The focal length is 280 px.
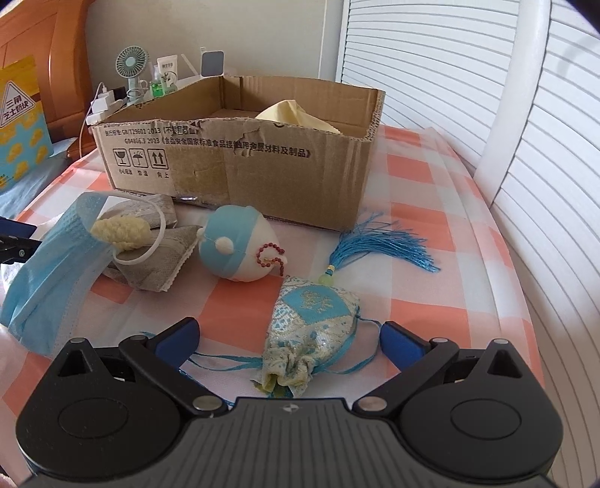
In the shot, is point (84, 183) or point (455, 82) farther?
point (455, 82)

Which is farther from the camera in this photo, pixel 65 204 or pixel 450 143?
pixel 450 143

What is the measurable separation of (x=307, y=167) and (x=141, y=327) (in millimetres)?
145

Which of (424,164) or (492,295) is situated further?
(424,164)

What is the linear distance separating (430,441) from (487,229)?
25.7cm

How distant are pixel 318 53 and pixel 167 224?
3.162ft

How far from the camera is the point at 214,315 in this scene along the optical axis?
0.159 m

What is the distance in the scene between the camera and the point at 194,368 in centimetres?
13.4

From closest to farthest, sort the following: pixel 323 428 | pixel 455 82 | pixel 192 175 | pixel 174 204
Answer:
pixel 323 428 < pixel 192 175 < pixel 174 204 < pixel 455 82

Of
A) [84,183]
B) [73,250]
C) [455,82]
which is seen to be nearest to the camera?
[73,250]

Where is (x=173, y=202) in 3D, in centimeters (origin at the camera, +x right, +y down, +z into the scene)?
(-10.7, -5.1, 23.7)

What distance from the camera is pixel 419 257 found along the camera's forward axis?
0.637 feet

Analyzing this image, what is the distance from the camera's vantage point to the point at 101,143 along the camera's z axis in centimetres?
20.9

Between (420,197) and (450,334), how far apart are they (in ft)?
0.508

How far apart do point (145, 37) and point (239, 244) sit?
3.292 ft

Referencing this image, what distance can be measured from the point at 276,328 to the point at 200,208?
0.145 m

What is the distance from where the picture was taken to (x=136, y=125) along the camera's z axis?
0.610ft

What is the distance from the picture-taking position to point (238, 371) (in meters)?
0.135

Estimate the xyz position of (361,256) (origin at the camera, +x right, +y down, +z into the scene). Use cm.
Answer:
(5.1, -0.1, 19.7)

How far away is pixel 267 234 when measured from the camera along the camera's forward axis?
16.1 cm

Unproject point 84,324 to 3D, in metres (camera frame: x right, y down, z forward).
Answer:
(-0.136, 0.044, 0.144)

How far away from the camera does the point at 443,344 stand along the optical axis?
0.285ft

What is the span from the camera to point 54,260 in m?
0.097
